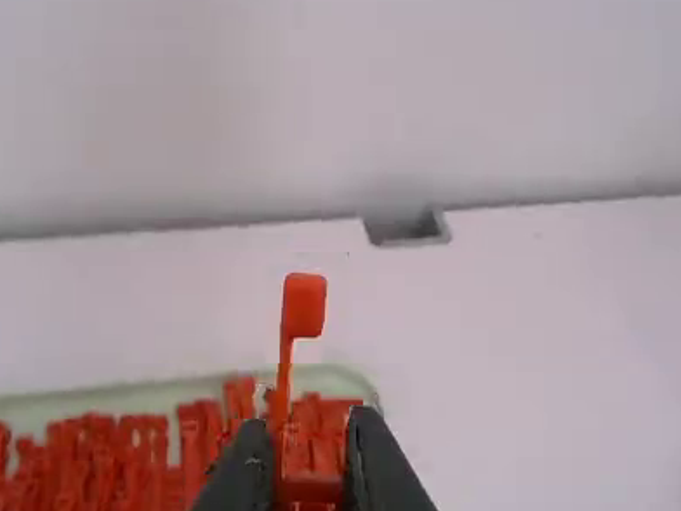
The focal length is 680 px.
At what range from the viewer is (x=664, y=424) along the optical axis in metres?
0.46

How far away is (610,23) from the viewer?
45.7 centimetres

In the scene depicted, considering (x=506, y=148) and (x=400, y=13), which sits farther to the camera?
(x=506, y=148)

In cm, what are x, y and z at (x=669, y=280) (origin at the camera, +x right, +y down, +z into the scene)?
(25.6, 1.9, 54.1)

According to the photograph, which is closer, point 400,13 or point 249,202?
point 400,13

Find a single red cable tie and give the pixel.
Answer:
[303,296]

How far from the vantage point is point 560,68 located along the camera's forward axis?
1.572ft

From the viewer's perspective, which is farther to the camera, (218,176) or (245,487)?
(218,176)

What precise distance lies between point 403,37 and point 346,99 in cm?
5.8

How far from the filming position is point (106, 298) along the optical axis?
1.471ft

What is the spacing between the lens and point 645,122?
1.788 feet

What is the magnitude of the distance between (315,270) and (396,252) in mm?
65

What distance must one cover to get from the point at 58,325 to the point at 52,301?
2.0 cm

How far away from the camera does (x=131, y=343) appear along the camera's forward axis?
43.1 centimetres

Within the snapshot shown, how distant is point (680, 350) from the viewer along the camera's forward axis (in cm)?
49.9

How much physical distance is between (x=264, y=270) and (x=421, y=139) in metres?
0.15

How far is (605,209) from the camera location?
58.0cm

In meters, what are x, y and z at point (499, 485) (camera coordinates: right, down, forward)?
(0.093, 0.135, 0.415)
